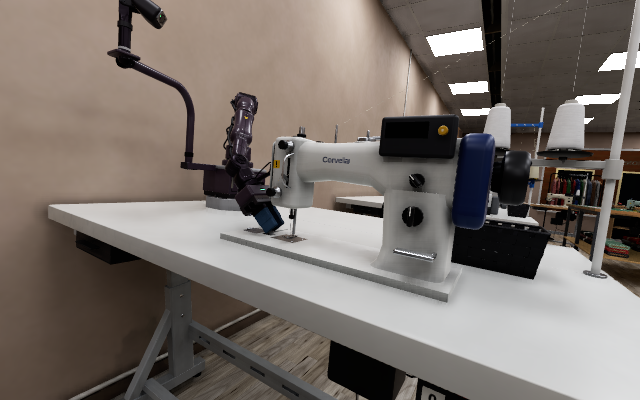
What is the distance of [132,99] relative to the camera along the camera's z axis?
1.109 metres

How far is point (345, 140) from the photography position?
2.606 m

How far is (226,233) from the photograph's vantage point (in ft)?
2.204

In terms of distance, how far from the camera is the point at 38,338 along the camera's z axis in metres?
0.956

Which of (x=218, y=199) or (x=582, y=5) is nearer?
(x=218, y=199)

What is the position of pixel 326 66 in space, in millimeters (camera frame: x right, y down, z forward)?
(50, -1023, 2207)

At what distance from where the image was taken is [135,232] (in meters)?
0.664

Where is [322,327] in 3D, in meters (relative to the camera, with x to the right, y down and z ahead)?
(0.003, 0.166, 0.374)

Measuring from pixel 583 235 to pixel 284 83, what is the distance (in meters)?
5.338

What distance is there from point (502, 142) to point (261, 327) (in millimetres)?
1647

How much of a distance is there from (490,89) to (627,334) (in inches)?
230.94

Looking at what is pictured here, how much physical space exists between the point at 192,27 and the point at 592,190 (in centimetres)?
835.1

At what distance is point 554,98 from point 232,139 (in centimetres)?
659.2

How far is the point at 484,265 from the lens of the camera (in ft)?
2.006

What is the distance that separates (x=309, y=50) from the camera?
78.96 inches

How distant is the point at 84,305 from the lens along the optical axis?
3.461 ft

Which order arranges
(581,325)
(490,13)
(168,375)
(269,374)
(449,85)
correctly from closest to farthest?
(581,325), (269,374), (168,375), (490,13), (449,85)

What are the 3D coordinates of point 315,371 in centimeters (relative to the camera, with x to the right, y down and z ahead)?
(-2.2, 85.4, 143.4)

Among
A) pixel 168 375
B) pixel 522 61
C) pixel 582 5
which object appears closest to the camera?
pixel 168 375

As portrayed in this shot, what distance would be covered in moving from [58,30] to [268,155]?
1.042m

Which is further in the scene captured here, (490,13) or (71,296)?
(490,13)

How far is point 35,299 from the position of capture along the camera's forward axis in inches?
36.93

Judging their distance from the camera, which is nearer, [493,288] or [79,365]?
[493,288]
